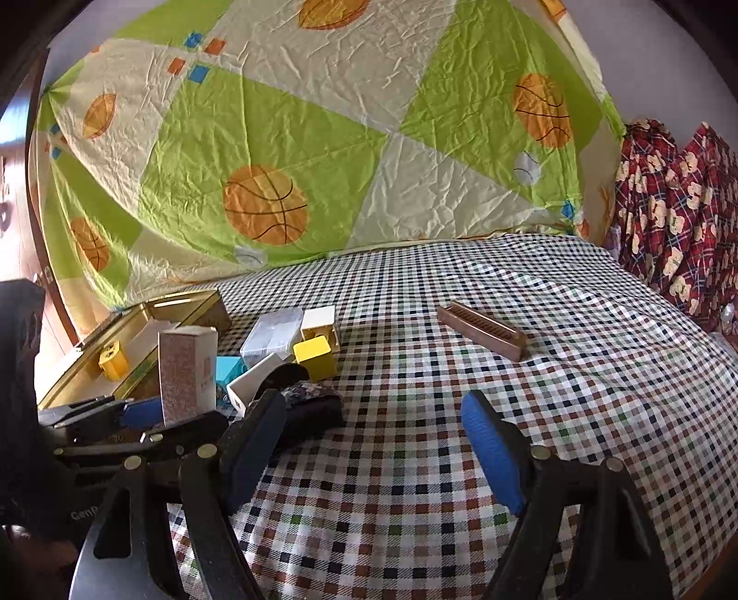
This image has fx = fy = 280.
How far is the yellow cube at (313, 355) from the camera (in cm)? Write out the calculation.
Actual span ≈ 3.6 cm
Endpoints: (308, 339), (322, 379)
Apparent span = √((322 - 308)² + (379 - 339)²) = 42 px
Depth = focal length × actual span / apparent span = 280 × 3.6 / 42 = 24.0 cm
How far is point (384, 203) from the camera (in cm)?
45.9
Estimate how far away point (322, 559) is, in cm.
10.3
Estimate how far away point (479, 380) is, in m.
0.202
